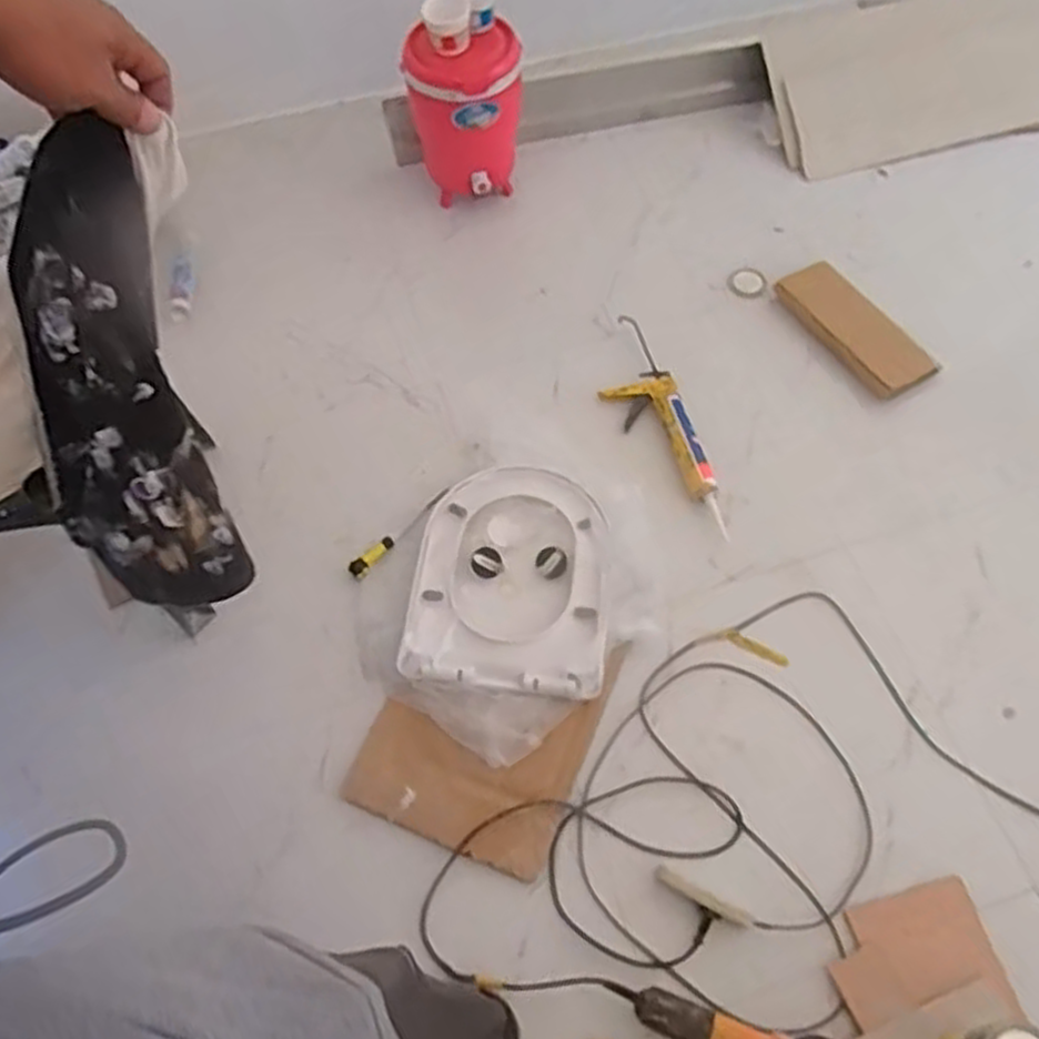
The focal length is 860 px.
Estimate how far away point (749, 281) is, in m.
1.842
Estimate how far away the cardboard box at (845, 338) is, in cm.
178.2
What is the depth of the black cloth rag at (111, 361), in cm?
61.3
